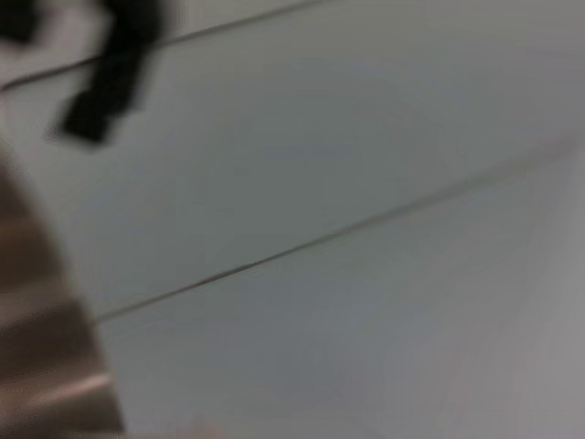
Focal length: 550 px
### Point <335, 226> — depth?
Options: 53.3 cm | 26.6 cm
53.3 cm

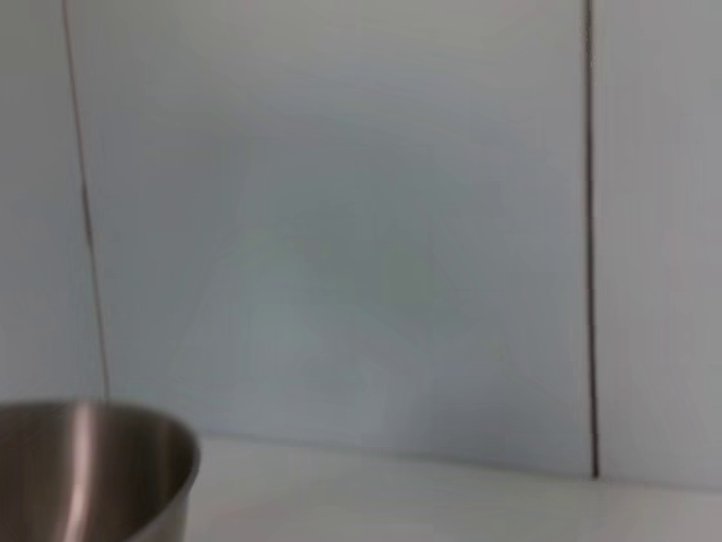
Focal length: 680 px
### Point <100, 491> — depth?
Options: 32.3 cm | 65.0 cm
32.3 cm

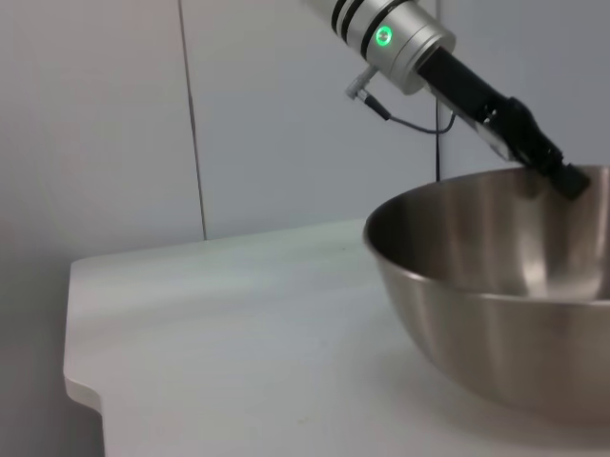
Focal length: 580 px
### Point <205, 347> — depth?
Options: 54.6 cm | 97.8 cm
54.6 cm

